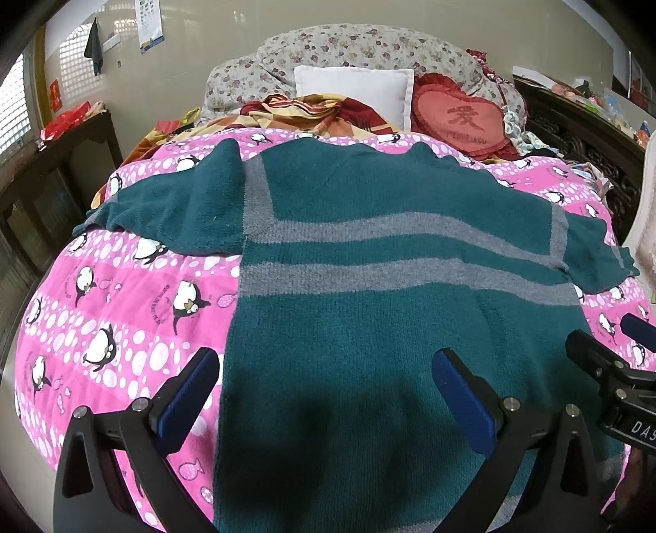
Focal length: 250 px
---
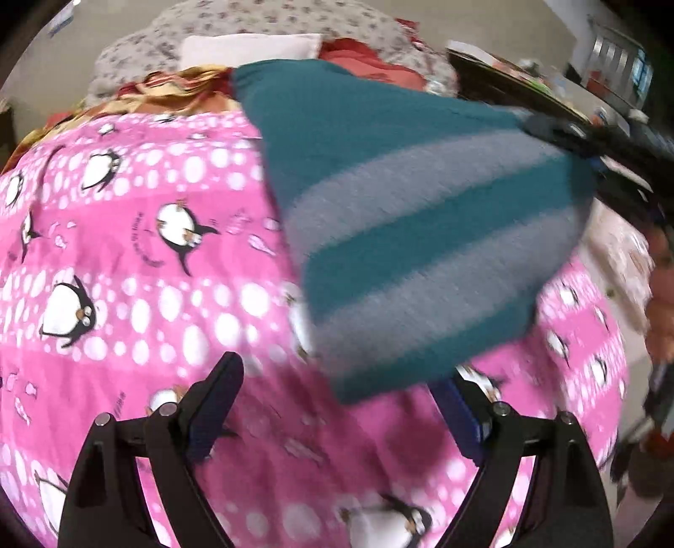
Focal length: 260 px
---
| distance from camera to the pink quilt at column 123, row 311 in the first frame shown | 0.192 metres |
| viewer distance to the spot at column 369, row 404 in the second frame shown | 0.137 metres |
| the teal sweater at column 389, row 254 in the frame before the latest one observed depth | 0.233 metres |
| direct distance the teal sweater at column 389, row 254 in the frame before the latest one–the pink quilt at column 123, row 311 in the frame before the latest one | 0.274 metres |
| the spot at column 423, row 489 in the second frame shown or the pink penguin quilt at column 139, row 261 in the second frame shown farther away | the pink penguin quilt at column 139, row 261 in the second frame shown |
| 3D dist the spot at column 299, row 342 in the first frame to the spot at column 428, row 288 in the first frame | 0.120 metres |
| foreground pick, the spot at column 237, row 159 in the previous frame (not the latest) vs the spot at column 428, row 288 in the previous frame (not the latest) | the spot at column 428, row 288 in the previous frame (not the latest) |
